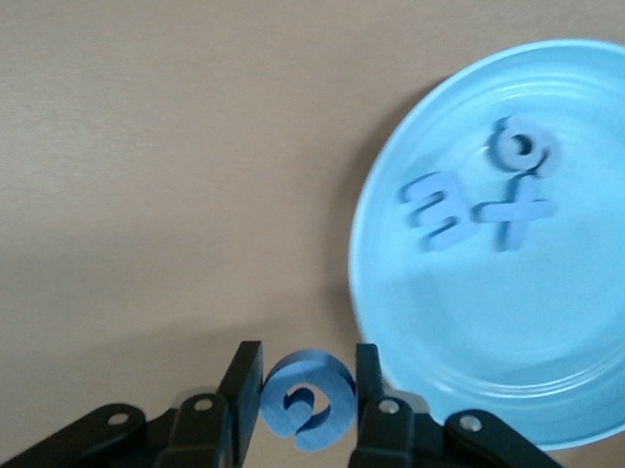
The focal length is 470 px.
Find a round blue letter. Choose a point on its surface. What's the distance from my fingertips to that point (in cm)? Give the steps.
Where the fingertips would meet: pixel (307, 383), depth ≈ 16.4 cm
Round blue letter: pixel (311, 366), depth ≈ 15.2 cm
Forward = object depth - fingertip depth = 15.2 - 16.4 = -1.2 cm
Right of the fingertips ≈ 0.2 cm
Down from the fingertips ≈ -1.0 cm
Total distance = √(forward² + right² + down²) = √((-1.2)² + 0.2² + (-1.0)²) = 1.6 cm
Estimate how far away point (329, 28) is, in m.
0.22
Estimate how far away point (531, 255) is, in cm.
24.0
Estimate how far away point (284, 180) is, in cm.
22.9
